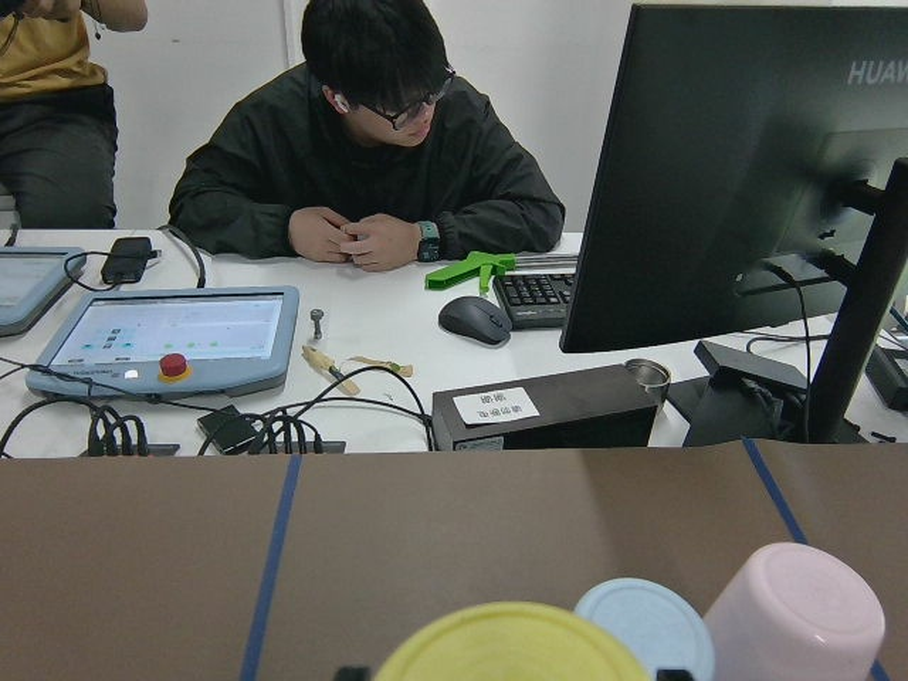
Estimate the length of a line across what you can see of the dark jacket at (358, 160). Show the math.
Actual span ≈ 61.9 cm
Edge pixels: (188, 160), (535, 162)
Span in the image = √((535 - 188)² + (162 - 160)²) = 347 px
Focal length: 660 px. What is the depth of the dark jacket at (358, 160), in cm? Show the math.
Depth = focal length × actual span / span in the image = 660 × 61.9 / 347 = 117.7 cm
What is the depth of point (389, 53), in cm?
92.7
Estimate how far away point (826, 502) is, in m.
0.54
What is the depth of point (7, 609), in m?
0.43
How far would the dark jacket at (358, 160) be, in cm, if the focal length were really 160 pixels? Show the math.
Depth = focal length × actual span / span in the image = 160 × 61.9 / 347 = 28.5 cm
